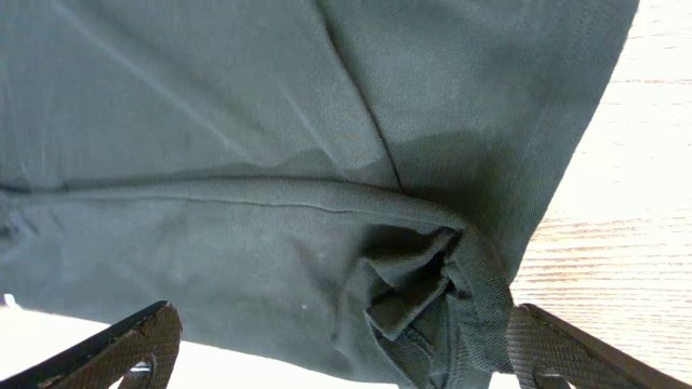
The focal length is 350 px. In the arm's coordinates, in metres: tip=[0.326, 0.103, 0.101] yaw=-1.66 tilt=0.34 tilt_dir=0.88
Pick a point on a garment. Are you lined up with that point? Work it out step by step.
Garment: pixel (284, 161)
Where the gripper would land: (397, 214)
Error right in the picture ~ -0.068 m
Error up in the picture ~ 0.025 m
Picture right, in the arm's axes = (cos(yaw), sin(yaw)) = (cos(-1.66), sin(-1.66)) = (-0.089, -0.996)
Picture up, in the arm's axes = (-sin(yaw), cos(yaw)) = (0.996, -0.089)
Move = error right * picture right + error up * picture up = -0.068 * (-0.089, -0.996) + 0.025 * (0.996, -0.089) = (0.031, 0.066) m
Goal = tip + move = (0.326, 0.103) + (0.031, 0.066) = (0.357, 0.169) m
Distance to move = sqrt(0.031**2 + 0.066**2) = 0.073 m
Lined up (within 0.02 m)? 0.073 >= 0.02, so no
